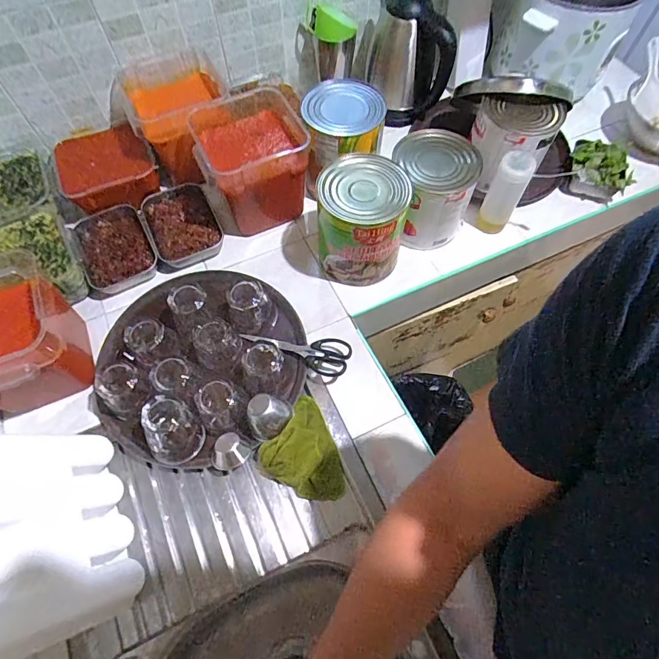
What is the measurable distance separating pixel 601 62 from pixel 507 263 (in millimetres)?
509

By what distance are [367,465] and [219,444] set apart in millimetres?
227

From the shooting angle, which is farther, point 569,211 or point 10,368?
point 569,211

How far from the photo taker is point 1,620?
406 millimetres

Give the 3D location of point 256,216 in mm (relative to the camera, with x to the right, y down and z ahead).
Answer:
(-146, -226, 828)

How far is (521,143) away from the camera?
2.474ft

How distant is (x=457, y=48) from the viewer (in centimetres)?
87.8

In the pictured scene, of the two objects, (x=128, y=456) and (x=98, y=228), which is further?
(x=98, y=228)

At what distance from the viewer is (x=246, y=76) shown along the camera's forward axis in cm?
90.1

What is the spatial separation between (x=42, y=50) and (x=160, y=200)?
0.951 ft

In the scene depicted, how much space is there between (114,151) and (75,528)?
67.9cm

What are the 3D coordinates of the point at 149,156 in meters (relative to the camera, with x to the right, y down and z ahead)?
(-0.351, -0.338, 0.808)

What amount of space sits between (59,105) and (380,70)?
728 mm

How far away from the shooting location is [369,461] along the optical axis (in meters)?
0.639

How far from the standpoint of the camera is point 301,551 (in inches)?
23.38

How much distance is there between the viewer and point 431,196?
2.278ft

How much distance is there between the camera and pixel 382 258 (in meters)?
0.716

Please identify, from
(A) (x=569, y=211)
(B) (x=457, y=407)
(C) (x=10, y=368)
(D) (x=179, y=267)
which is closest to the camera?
(C) (x=10, y=368)

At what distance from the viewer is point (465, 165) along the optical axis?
2.254 ft

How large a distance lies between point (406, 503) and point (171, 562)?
0.400 m

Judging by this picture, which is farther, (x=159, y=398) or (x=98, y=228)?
(x=98, y=228)

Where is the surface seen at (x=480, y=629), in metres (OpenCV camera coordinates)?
(0.196, 0.389, 0.538)

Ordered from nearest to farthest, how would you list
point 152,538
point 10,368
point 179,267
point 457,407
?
point 10,368 < point 152,538 < point 179,267 < point 457,407
